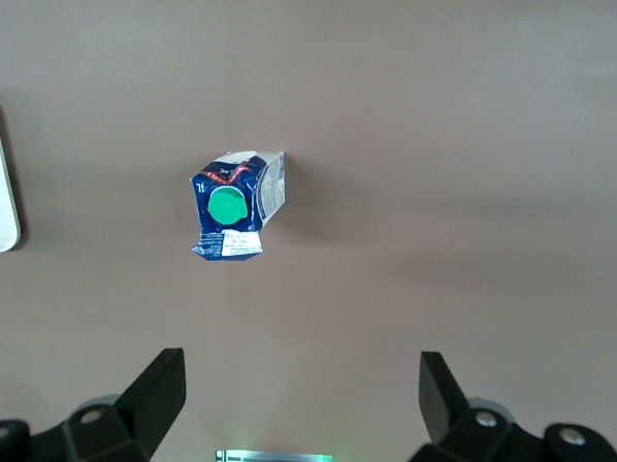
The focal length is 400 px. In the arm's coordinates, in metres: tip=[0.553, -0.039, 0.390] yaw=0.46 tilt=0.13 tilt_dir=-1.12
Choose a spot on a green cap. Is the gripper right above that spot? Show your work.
Green cap: at (228, 208)
Where the gripper would land: (322, 190)
Gap right in the image: about -0.078 m
Gap up in the image: about 0.020 m, after correcting for the viewing angle (in raw pixels, the point is below the landing spot)
Image right, in the arm's axes = (cos(yaw), sin(yaw)) = (cos(0.46), sin(0.46)) = (0.896, 0.444)
Image up, in the arm's axes = (-sin(yaw), cos(yaw)) = (-0.444, 0.896)
Move = gap right * image right + gap up * image up = -0.078 * (0.896, 0.444) + 0.020 * (-0.444, 0.896) = (-0.079, -0.017) m
Goal = tip + move = (0.553, -0.039) + (-0.079, -0.017) = (0.474, -0.056) m
Distance to move = sqrt((-0.079)^2 + (-0.017)^2) = 0.081 m
Lined up (within 0.02 m)? 0.081 >= 0.02, so no
